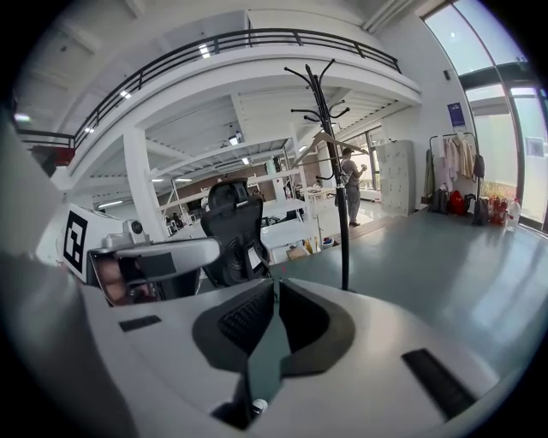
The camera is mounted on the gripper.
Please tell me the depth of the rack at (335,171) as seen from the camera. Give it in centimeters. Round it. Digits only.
67
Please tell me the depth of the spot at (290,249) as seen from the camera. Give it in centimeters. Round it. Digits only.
200
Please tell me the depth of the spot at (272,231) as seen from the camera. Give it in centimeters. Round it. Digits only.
202
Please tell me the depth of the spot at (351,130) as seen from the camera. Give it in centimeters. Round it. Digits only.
371
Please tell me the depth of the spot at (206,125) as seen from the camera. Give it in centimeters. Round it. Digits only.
222
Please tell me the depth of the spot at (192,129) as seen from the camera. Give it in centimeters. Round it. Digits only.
217
